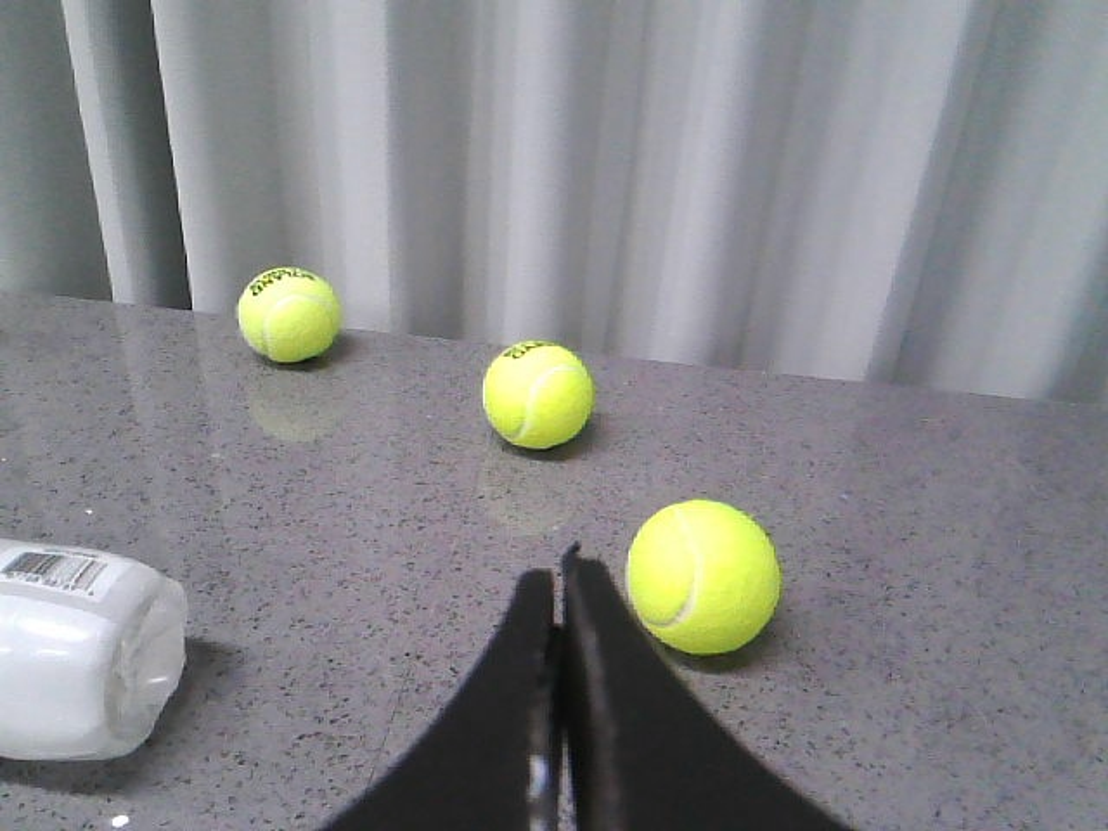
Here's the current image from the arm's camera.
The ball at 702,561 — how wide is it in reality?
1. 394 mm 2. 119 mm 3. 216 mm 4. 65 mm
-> 4. 65 mm
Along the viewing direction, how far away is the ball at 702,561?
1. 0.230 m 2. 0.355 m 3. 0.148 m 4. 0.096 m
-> 2. 0.355 m
